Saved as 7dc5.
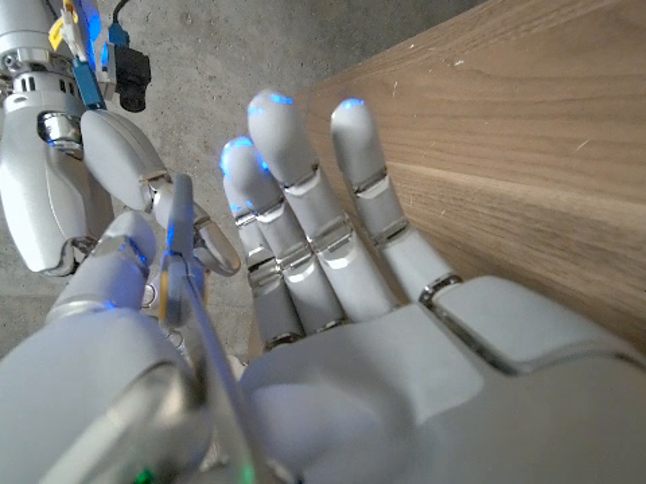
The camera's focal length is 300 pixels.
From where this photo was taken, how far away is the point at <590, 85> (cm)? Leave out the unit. 15.9
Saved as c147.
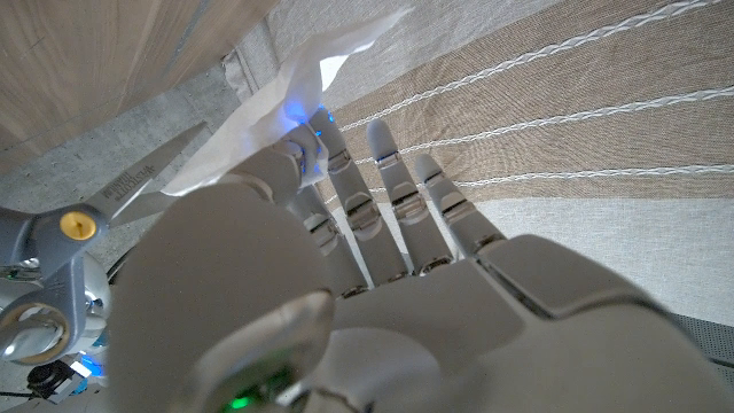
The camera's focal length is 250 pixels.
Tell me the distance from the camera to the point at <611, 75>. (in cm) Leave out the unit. 36.8
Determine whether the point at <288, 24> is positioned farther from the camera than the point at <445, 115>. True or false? true
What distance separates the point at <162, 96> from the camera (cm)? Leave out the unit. 78.4
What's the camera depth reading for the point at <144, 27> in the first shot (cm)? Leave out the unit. 64.3
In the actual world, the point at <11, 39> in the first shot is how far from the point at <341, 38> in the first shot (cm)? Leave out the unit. 76.1
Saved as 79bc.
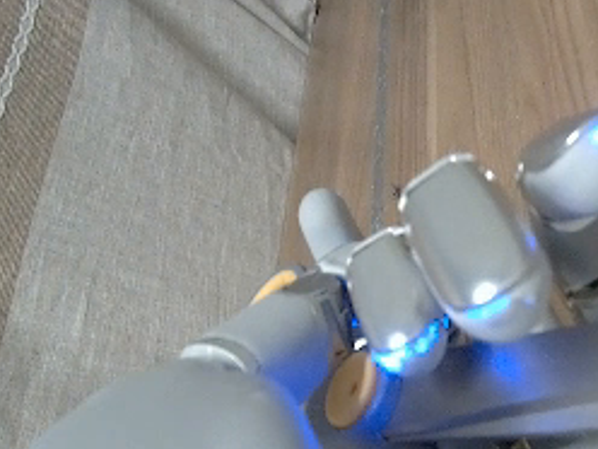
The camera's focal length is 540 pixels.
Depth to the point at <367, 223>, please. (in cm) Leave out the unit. 43.8
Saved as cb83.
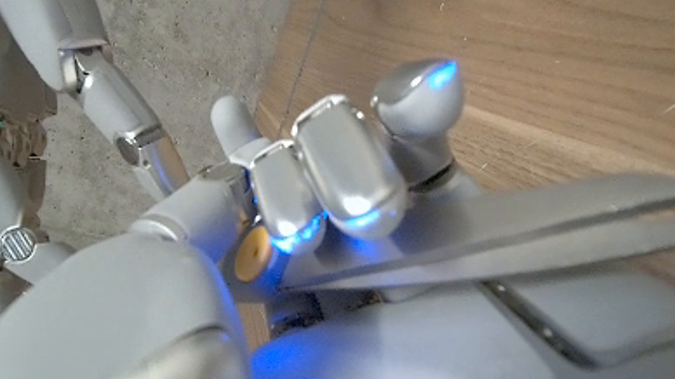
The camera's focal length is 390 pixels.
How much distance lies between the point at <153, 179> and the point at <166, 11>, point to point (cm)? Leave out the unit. 67.8
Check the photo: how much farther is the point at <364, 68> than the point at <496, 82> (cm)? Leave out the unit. 16.3
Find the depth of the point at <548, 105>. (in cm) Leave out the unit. 21.1
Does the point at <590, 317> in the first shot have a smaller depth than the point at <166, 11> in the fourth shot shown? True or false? true
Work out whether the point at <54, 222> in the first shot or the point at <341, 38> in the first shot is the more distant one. point at <341, 38> in the first shot
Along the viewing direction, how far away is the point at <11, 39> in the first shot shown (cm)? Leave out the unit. 17.6
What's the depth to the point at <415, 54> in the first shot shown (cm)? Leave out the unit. 29.1
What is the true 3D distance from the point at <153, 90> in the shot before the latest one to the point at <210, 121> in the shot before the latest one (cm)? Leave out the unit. 7.1
